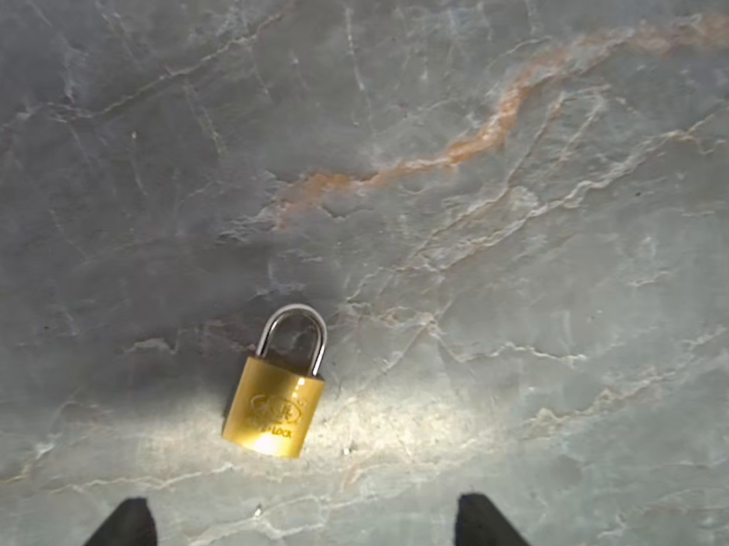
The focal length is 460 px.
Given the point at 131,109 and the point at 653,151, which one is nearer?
the point at 131,109

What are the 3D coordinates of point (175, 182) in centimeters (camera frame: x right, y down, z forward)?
(-5.5, -2.4, 12.6)

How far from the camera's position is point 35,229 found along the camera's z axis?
0.382 ft

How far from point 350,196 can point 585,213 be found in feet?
0.262

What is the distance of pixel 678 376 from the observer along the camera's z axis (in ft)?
0.607

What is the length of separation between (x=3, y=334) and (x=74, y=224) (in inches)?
1.42

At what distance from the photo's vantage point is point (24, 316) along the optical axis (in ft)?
0.389

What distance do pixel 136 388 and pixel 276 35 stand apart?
106mm

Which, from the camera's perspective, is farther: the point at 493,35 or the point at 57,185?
the point at 493,35

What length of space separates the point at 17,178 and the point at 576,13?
173 mm

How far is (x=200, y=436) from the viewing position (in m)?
0.138

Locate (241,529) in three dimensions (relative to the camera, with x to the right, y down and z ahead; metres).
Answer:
(-0.041, 0.078, 0.147)

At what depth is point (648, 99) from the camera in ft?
0.541

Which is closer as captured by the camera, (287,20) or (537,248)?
(287,20)

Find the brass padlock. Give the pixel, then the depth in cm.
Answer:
(275,388), 13.2 cm

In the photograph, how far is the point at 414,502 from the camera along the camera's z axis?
16.3 cm

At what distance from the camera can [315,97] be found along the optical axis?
13.4cm

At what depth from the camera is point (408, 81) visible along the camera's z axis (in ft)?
0.463
